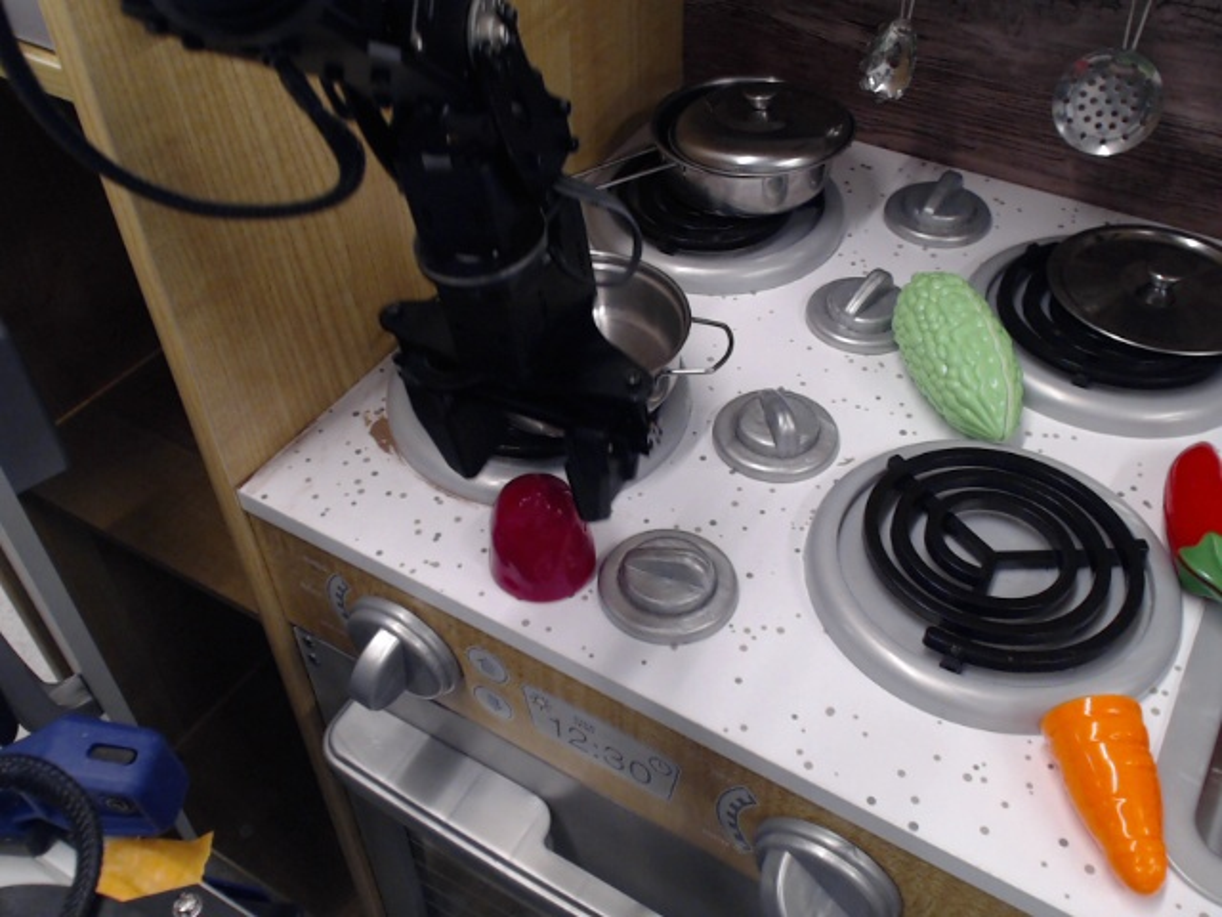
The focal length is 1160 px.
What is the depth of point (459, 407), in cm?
40.6
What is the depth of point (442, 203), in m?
0.320
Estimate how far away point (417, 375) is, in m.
0.392
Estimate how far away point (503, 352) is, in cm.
35.8
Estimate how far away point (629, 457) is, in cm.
40.4
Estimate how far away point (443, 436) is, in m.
0.409
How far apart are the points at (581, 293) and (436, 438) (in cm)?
7.9
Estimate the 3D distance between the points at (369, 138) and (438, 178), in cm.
2.1
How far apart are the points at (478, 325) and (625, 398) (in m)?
0.050
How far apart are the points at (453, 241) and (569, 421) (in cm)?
7.7
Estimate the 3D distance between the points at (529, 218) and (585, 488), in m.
0.094
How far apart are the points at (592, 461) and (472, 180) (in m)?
0.102
